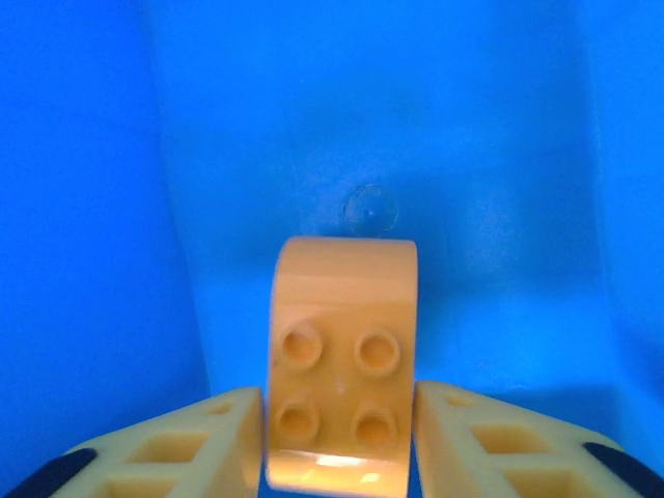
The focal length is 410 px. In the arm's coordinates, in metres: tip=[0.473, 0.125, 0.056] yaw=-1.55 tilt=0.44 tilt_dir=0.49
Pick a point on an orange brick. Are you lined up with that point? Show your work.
Orange brick: at (340, 353)
Where the gripper would land: (338, 402)
Offset right in the image ≈ 0.003 m
Offset up in the image ≈ 0.014 m
Image right, in the arm's axes = (cos(yaw), sin(yaw)) = (cos(-1.55), sin(-1.55)) = (0.021, -1.000)
Image up, in the arm's axes = (-sin(yaw), cos(yaw)) = (1.000, 0.021)
Move = offset right * image right + offset up * image up = 0.003 * (0.021, -1.000) + 0.014 * (1.000, 0.021) = (0.014, -0.003) m
Goal = tip + move = (0.473, 0.125) + (0.014, -0.003) = (0.487, 0.122) m
Distance to move = sqrt(0.014^2 + (-0.003)^2) = 0.014 m
Lined up (within 0.02 m)? 0.014 < 0.02, so yes
